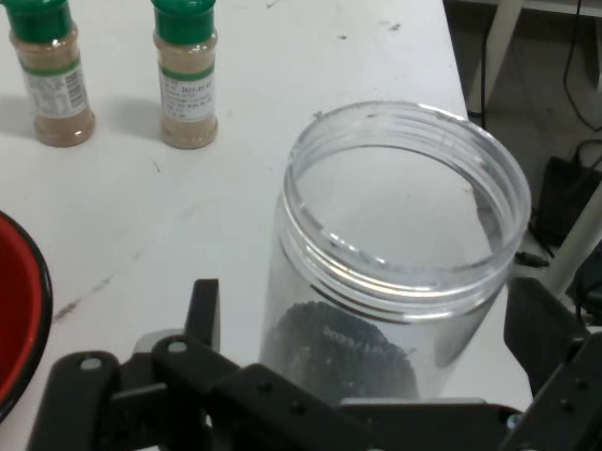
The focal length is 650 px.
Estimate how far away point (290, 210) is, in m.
0.16
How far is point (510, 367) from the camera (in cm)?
33.5
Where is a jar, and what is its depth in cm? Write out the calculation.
Pixel: (404, 204)
Endpoints: (274, 226), (501, 287)
Span in pixels = √((501 - 274)² + (287 - 226)²) = 235 px
True span ≈ 5.9 cm
Depth = focal length × true span / span in pixels = 650 × 5.9 / 235 = 16.3 cm
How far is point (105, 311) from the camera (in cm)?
34.1
